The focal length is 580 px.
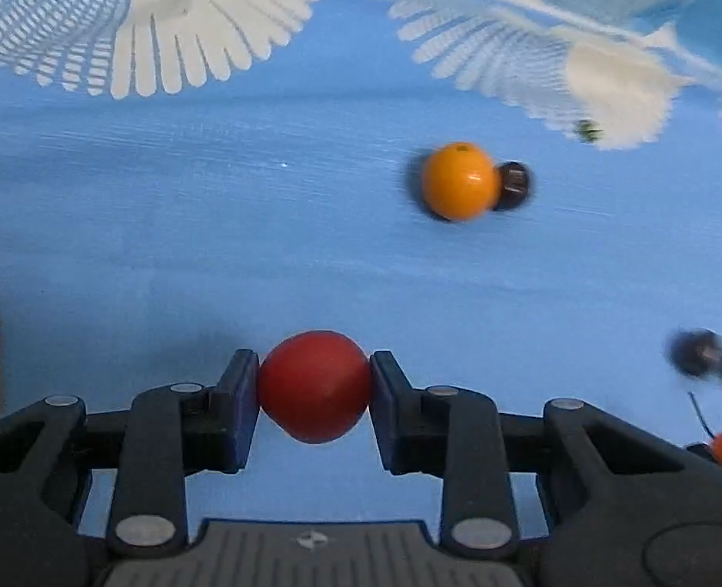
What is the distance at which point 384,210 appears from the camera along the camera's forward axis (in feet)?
0.93

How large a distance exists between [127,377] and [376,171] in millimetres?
160

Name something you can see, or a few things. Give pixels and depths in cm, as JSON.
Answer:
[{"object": "red round fruit", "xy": [312, 388], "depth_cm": 13.8}, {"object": "blue cloth", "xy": [178, 235], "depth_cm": 24.9}]

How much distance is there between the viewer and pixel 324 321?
251mm

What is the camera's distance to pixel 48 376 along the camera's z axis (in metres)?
0.21

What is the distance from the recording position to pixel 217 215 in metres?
0.26

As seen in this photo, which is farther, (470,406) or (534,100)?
(534,100)

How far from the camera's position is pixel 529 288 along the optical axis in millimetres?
287

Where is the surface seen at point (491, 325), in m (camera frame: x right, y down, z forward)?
(0.063, 0.016, 0.273)

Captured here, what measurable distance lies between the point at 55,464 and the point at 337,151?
0.789 feet

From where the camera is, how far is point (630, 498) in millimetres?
68

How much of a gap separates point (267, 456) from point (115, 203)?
0.439 ft

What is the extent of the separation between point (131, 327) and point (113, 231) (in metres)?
0.05

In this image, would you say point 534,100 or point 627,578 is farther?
point 534,100

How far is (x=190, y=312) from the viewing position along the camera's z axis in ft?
0.78

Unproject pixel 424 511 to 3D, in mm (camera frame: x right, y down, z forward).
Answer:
(27, 92, 228)

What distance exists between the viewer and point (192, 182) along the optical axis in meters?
0.26

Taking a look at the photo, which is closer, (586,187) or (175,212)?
(175,212)
